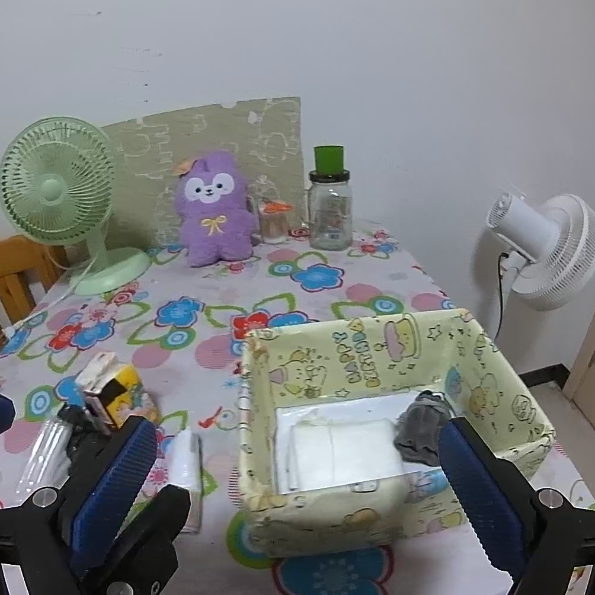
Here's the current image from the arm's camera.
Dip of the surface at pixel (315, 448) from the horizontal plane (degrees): 8
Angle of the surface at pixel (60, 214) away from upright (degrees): 18
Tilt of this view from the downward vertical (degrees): 59
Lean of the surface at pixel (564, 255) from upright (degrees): 27
